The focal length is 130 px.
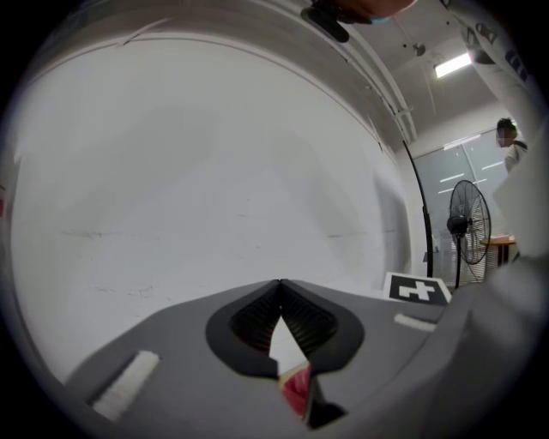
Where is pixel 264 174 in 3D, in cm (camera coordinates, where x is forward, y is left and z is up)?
(35.3, 3.2, 12.4)

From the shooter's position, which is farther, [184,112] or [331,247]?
[331,247]

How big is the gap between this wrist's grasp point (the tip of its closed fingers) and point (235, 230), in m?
0.21

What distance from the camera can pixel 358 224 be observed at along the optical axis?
56.4 centimetres

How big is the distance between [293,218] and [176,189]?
1.018 feet

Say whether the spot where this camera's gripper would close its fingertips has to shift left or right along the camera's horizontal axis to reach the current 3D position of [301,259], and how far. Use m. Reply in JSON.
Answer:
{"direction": "right", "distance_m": 0.067}

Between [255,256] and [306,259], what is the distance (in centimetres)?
16.3

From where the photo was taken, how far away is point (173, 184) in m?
0.24

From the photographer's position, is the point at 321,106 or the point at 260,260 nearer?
the point at 260,260

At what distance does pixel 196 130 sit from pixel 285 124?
0.32m

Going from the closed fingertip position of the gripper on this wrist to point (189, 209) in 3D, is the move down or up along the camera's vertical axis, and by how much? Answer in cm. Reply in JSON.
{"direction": "up", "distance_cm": 7.2}

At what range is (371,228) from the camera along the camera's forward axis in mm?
630

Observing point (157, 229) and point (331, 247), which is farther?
point (331, 247)

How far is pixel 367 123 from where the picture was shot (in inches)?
47.76

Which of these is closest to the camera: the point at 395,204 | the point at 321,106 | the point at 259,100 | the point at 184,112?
the point at 184,112

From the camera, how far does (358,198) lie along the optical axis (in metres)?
0.61

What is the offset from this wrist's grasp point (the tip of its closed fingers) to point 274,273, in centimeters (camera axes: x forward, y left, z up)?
(20.8, 1.3, -9.0)

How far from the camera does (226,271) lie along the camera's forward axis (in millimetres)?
265

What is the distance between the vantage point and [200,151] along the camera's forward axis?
27.5 cm

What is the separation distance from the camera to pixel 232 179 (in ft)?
1.00

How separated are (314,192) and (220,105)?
1.410ft

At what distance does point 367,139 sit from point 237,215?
4.616 ft

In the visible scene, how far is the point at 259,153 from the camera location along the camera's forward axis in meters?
0.36

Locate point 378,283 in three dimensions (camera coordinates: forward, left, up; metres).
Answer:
(0.619, -0.628, -0.398)

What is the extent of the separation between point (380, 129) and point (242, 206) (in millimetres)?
2926

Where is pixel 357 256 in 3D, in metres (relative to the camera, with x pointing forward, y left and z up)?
(0.518, -0.369, -0.174)

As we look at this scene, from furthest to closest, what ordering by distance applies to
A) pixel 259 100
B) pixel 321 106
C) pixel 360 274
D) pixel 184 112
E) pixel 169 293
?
1. pixel 321 106
2. pixel 360 274
3. pixel 259 100
4. pixel 184 112
5. pixel 169 293
